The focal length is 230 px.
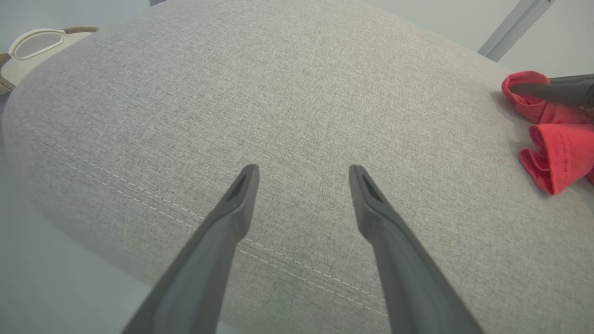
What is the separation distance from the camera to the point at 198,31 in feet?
0.718

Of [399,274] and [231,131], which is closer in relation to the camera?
[399,274]

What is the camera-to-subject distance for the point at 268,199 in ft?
0.489

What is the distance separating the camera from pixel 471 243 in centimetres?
15.7

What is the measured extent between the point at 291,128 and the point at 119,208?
0.434ft

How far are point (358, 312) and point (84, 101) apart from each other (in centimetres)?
23.9

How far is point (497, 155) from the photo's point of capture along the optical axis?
20.3cm

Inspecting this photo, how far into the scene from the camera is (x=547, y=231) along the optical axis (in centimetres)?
17.2

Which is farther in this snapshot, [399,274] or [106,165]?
[106,165]

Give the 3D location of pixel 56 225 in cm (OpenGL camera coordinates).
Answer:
(-20.0, -5.5, -17.8)

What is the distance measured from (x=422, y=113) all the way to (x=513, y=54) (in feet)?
2.329

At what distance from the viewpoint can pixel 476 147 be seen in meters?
0.203

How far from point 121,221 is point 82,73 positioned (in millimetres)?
122

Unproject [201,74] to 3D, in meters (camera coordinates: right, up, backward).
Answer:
(-0.078, 0.070, -0.185)

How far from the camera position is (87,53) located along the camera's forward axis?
185 mm

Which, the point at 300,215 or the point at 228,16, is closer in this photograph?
the point at 300,215

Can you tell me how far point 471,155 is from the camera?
19.6 cm
